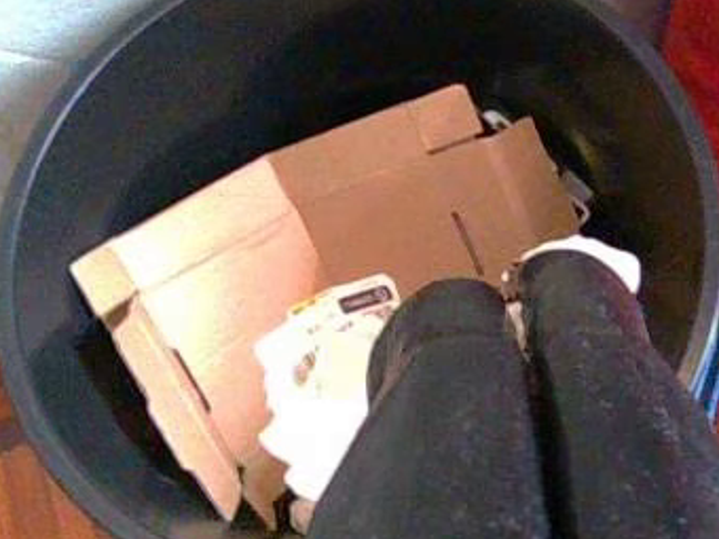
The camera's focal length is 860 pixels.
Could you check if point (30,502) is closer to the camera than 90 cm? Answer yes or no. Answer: yes
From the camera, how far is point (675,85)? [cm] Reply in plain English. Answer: The distance from the camera to point (675,85) is 37.3 cm.
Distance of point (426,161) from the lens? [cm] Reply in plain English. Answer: From where the picture was taken, point (426,161) is about 46.3 cm away.
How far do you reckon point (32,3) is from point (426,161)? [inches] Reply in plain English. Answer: The direct distance between point (32,3) and point (426,161) works out to 7.9 in.
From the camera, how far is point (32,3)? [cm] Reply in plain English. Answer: From the viewpoint of this photo, point (32,3) is 40.0 cm away.
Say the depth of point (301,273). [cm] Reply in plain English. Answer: Point (301,273) lies at roughly 46.7 cm from the camera.
